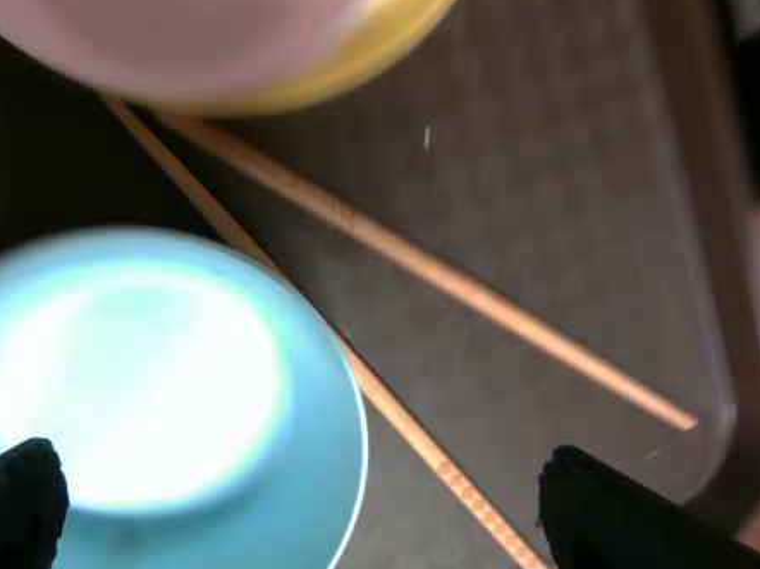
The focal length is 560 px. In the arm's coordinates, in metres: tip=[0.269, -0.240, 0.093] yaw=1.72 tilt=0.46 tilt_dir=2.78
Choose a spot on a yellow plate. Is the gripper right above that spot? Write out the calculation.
Yellow plate: at (423, 0)
Where the gripper would land: (235, 359)
Error right in the image: about 0.058 m
Error up in the image: about 0.117 m
Image right, in the arm's axes = (cos(yaw), sin(yaw)) = (cos(1.72), sin(1.72)) = (-0.149, 0.989)
Image up, in the arm's axes = (-sin(yaw), cos(yaw)) = (-0.989, -0.149)
Move = error right * image right + error up * image up = 0.058 * (-0.149, 0.989) + 0.117 * (-0.989, -0.149) = (-0.124, 0.040) m
Goal = tip + move = (0.269, -0.240) + (-0.124, 0.040) = (0.145, -0.200) m
Length of the move = sqrt((-0.124)^2 + 0.040^2) = 0.130 m
Lined up (within 0.02 m)? 0.130 >= 0.02, so no
